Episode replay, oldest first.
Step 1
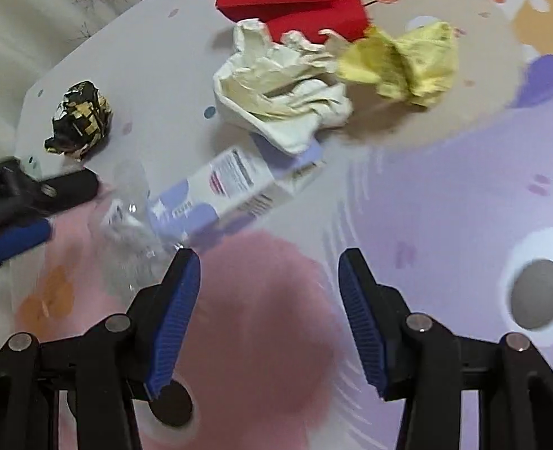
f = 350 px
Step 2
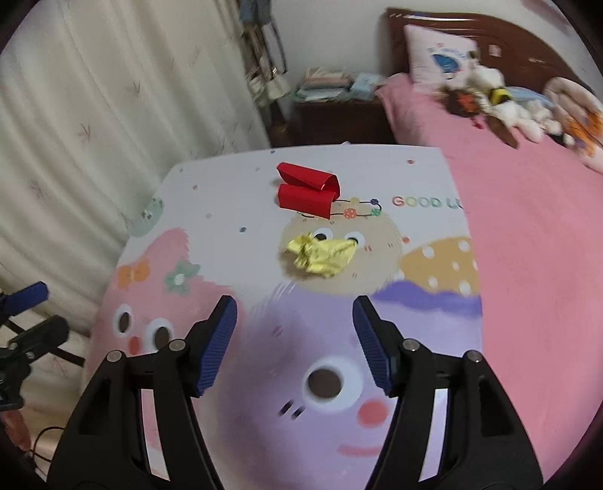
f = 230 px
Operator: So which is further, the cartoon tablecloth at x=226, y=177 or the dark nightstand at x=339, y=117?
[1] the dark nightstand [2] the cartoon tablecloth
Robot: 1
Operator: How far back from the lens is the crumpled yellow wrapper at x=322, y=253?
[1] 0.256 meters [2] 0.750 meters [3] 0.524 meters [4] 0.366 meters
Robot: 1
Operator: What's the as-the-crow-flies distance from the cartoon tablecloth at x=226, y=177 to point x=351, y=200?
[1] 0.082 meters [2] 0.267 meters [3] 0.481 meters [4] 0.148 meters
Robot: 2
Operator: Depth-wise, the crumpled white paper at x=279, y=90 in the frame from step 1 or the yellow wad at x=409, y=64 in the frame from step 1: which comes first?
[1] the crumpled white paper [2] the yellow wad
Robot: 2
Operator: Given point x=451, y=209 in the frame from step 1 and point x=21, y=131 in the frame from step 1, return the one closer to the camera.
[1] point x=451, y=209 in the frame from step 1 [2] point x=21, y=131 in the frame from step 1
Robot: 1
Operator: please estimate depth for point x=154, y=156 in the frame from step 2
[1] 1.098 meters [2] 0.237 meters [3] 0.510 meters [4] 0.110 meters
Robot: 3
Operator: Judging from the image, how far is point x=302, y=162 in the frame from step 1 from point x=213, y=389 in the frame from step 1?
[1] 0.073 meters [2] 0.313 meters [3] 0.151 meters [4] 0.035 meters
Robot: 3
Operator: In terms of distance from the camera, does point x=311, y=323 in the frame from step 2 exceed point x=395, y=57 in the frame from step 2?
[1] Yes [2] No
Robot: 2
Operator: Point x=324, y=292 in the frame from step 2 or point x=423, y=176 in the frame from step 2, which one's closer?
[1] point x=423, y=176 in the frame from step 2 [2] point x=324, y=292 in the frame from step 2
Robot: 2
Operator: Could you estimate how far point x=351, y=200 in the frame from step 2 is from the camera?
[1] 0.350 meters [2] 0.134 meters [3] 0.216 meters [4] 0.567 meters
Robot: 1
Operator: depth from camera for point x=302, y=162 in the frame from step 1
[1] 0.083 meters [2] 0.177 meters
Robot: 2
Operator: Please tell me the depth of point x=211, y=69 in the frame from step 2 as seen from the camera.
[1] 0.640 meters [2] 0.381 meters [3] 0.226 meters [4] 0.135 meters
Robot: 1
